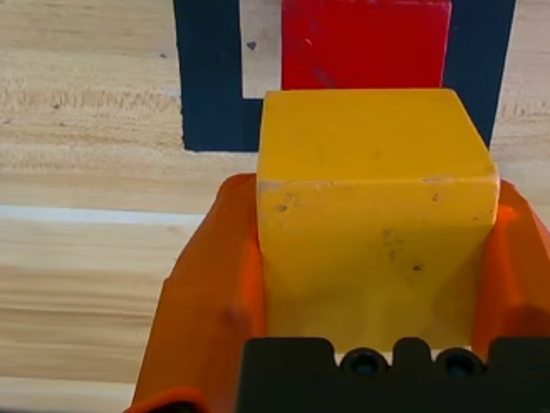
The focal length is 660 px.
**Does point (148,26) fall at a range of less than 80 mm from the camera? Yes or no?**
no

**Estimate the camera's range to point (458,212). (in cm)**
11.4 cm

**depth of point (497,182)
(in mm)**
112 mm

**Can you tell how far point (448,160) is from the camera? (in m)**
0.116 m

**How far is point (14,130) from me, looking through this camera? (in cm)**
22.9 cm

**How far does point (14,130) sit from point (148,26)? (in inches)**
2.5 in

